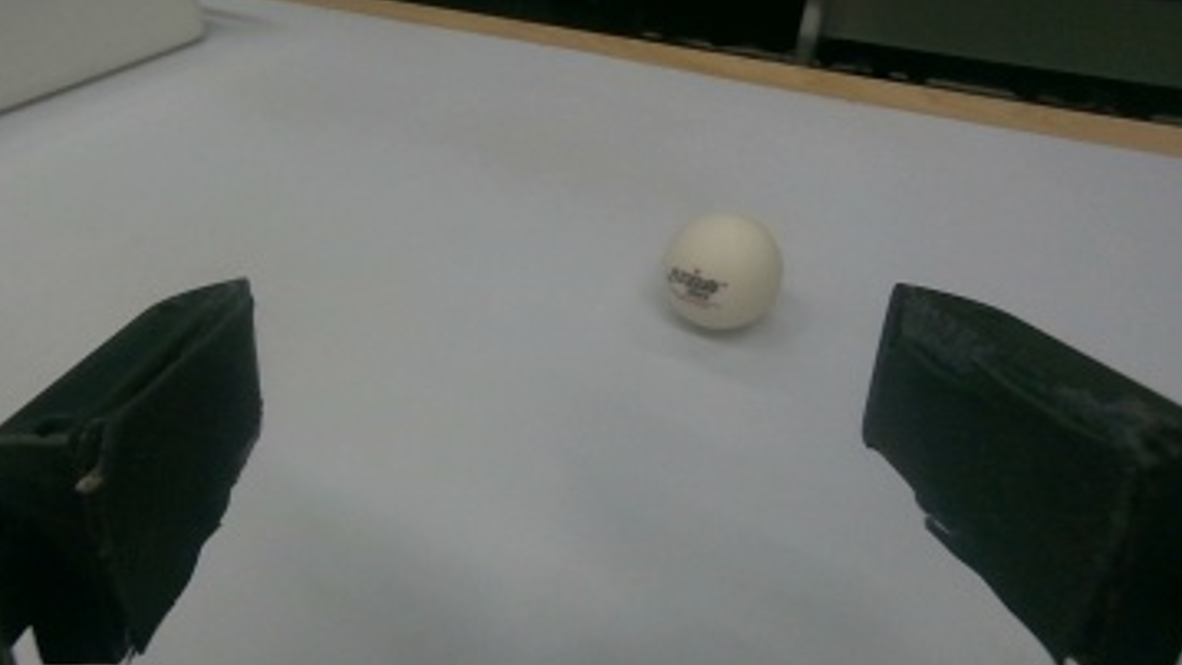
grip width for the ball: 3.8 cm
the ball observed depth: 22.8 cm
